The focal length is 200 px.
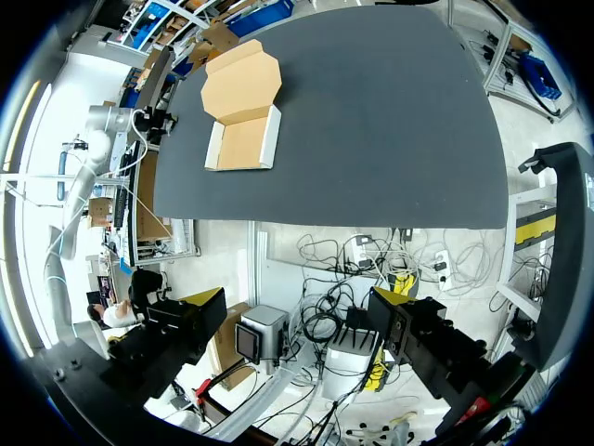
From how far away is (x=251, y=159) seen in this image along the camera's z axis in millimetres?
447

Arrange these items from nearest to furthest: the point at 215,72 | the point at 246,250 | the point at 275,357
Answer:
the point at 215,72 → the point at 275,357 → the point at 246,250

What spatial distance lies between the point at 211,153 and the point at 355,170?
380 millimetres

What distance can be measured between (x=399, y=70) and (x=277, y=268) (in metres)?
1.157

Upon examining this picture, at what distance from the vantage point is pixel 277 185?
41.5 cm

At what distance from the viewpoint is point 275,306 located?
1210mm

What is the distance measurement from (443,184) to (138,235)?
184.2 cm

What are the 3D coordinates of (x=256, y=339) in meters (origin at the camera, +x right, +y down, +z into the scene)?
(-0.242, 0.664, 0.963)

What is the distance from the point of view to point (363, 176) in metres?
0.336

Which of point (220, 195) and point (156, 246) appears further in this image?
point (156, 246)

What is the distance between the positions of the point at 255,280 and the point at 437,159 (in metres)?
1.305

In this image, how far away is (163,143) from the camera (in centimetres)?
69.5

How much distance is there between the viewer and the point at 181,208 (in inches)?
23.21

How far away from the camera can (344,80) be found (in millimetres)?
342

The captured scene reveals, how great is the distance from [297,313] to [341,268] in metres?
0.382

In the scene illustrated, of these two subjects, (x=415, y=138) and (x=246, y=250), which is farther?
(x=246, y=250)

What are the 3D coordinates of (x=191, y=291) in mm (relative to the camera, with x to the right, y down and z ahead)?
(-1149, 726, 1786)

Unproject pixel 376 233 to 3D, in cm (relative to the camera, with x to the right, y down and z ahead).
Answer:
(41.1, 5.4, 98.6)

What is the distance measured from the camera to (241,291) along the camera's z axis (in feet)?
4.724

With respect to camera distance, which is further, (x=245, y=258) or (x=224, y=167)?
(x=245, y=258)

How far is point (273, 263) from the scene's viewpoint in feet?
4.002

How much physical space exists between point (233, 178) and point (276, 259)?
2.741 ft

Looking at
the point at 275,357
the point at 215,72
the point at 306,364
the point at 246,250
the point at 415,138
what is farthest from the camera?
the point at 246,250
